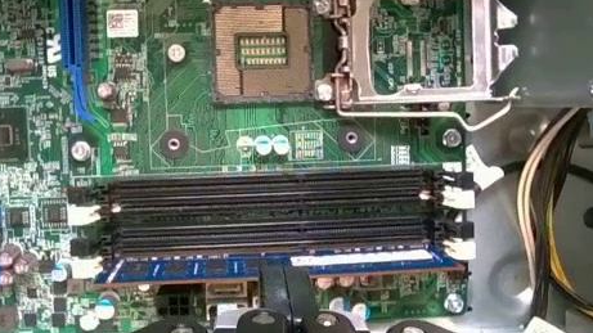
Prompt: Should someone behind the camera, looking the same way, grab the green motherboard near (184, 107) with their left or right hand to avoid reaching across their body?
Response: left

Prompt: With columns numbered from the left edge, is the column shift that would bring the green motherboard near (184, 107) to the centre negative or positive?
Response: positive

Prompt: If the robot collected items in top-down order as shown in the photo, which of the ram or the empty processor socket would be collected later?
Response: the ram

